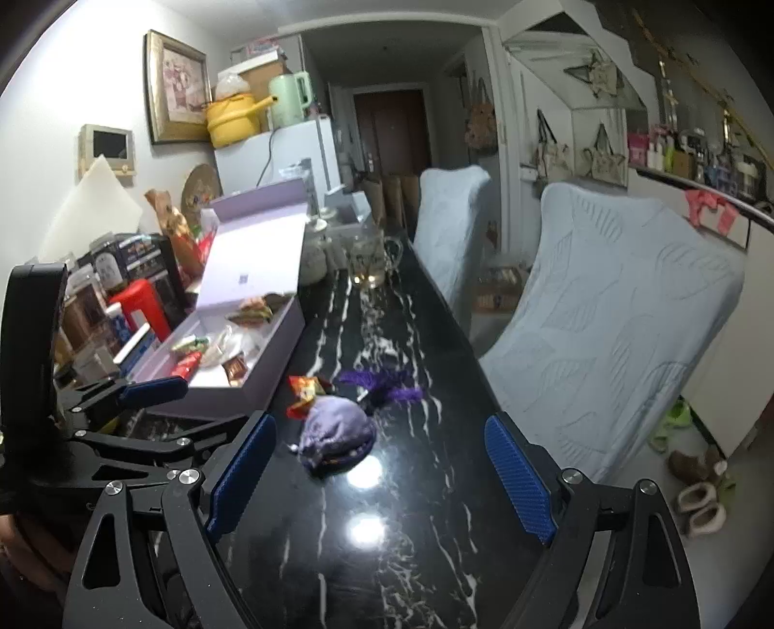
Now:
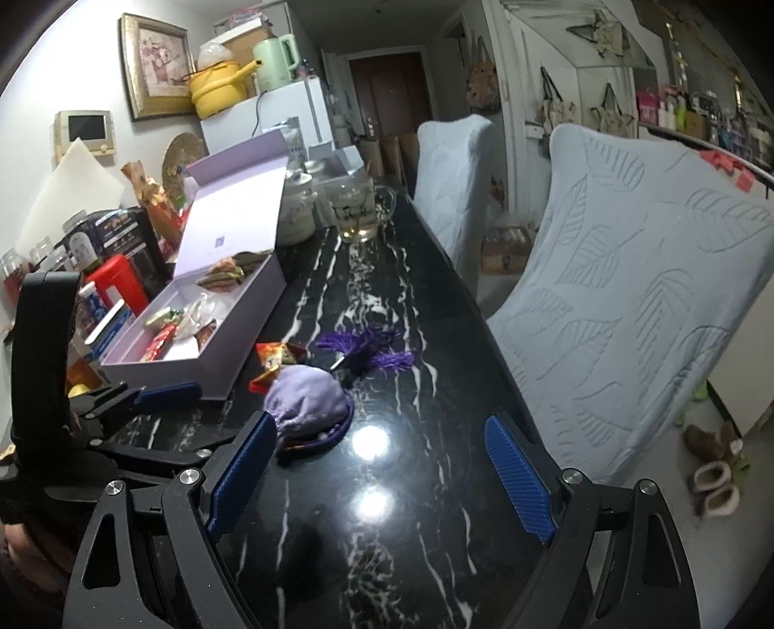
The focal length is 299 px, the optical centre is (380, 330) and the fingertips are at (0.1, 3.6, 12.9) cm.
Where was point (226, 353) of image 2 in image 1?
[263, 385]
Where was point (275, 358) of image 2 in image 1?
[308, 390]
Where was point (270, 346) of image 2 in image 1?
[303, 380]
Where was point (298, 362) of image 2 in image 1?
[327, 393]
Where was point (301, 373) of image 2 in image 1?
[334, 403]
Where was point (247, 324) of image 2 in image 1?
[277, 359]
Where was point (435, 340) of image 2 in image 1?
[438, 379]
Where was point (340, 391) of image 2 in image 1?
[366, 417]
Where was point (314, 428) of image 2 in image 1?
[347, 447]
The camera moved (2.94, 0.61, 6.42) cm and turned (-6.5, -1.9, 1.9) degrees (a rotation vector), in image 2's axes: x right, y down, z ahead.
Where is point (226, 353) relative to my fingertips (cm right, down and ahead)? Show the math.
In image 1: (263, 385)
Lens distortion: too large to triangulate
Depth by eye ≈ 28.0 cm
Right of the camera ≈ -16.0 cm
Down from the camera ≈ 2.4 cm
From the fingertips = (right, down, depth) − fingertips = (-16.0, 2.4, 28.0) − (0.1, 3.6, 12.9) = (-16.1, -1.2, 15.1) cm
Is that point where the fingertips would close? no
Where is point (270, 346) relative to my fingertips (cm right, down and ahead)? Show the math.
In image 1: (303, 380)
Lens distortion: small
Without the rotation = (303, 380) rotated by (6.5, 1.9, -1.9) degrees = (316, 348)
Parallax in x = 316 − 270 = 46 px
Pixels from centre = 316 − 380 = -64 px
Depth = (focal length × move right − pixels from centre × move ahead) ÷ parallax = (299 × 2.94 − (-64) × 6.42) ÷ 46 = (879.06 − (-410.88)) ÷ 46 = 1289.94 ÷ 46 = 28.0 cm
Right of the camera ≈ -10.9 cm
Down from the camera ≈ 1.6 cm
From the fingertips = (right, down, depth) − fingertips = (-10.9, 1.6, 28.0) − (0.1, 3.6, 12.9) = (-11.0, -2.0, 15.1) cm
Is that point where the fingertips would close? no
